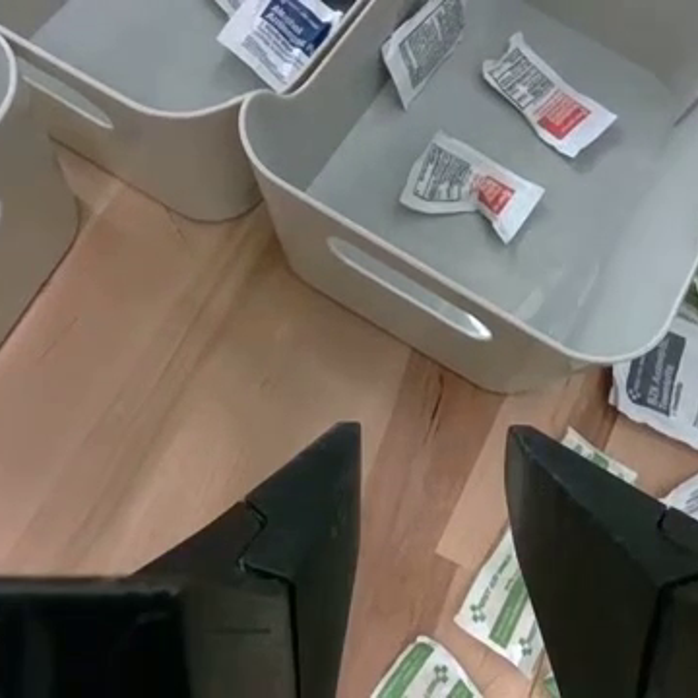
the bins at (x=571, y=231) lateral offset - 7.1 cm to the right.
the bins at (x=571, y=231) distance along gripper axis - 17.5 cm.
